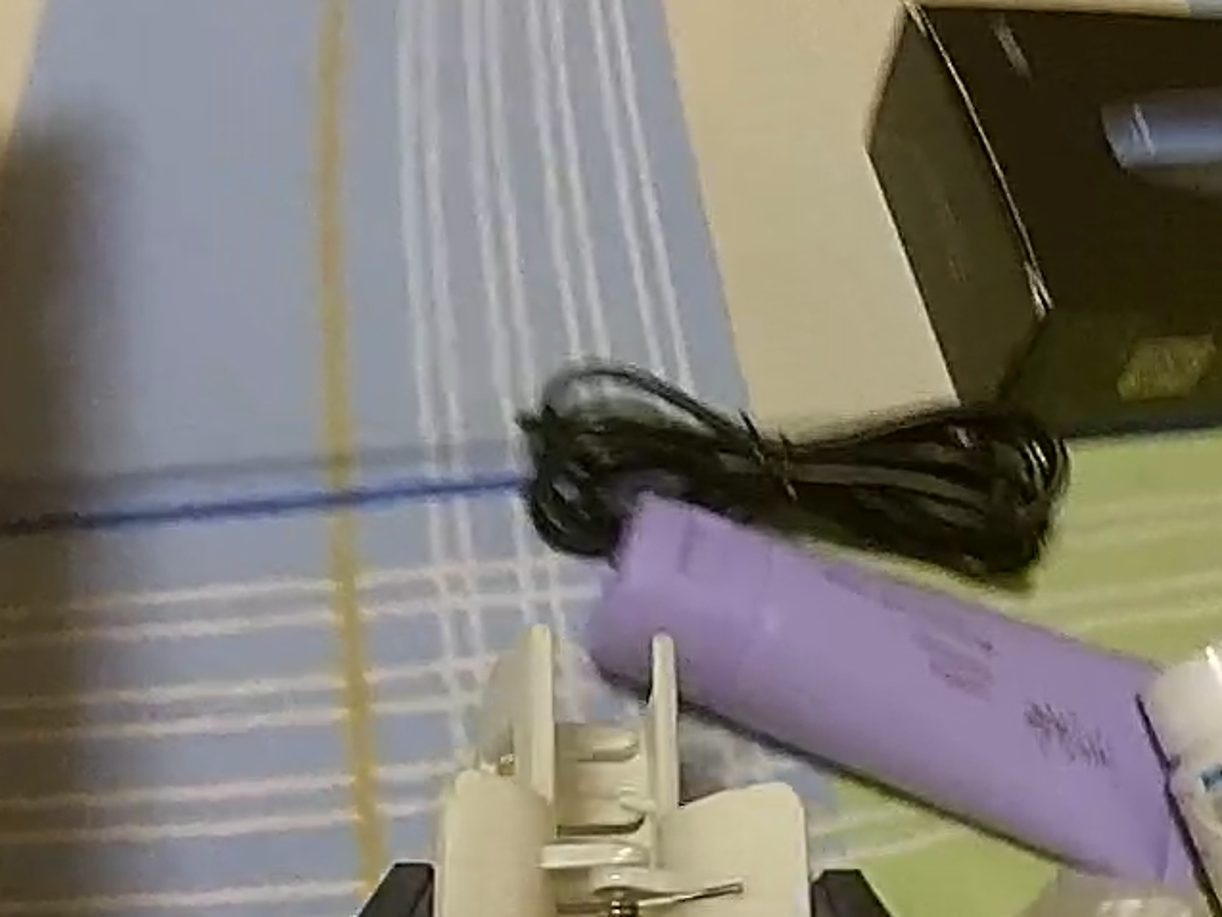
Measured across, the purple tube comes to 0.033 m.
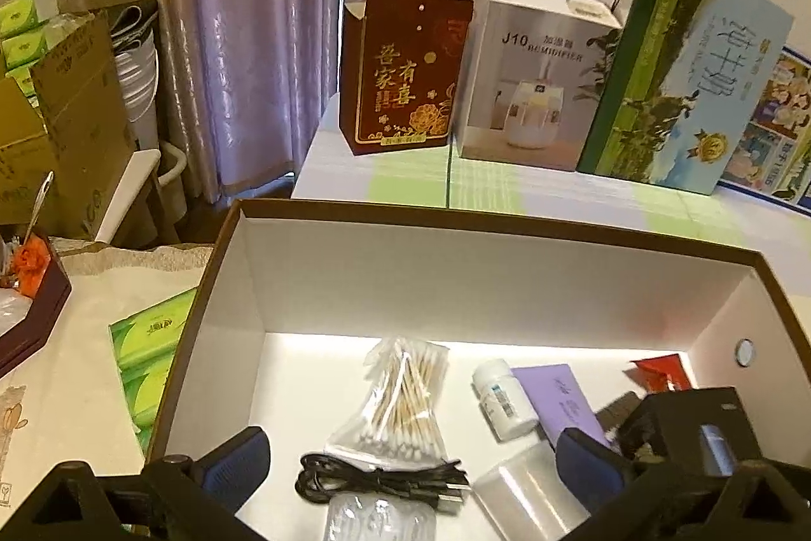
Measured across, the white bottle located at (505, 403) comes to 0.028 m.
